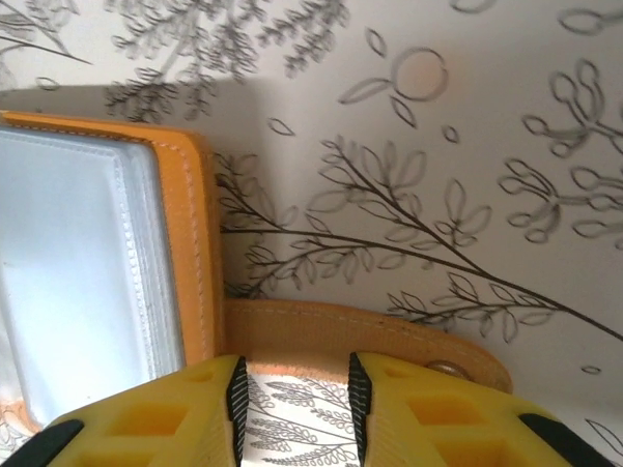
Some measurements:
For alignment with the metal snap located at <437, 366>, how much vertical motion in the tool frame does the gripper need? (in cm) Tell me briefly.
0.8 centimeters up.
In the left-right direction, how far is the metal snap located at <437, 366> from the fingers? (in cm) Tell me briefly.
About 2.9 centimeters to the right, I think.
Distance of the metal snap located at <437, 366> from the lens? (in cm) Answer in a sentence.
That's 8.4 centimeters.
